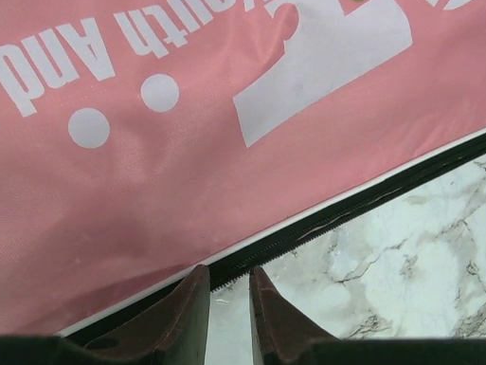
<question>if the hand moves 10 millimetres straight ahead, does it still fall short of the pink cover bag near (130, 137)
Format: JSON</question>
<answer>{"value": true}</answer>
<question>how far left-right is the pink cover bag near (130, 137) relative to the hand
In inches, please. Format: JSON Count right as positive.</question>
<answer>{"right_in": -1.3}</answer>
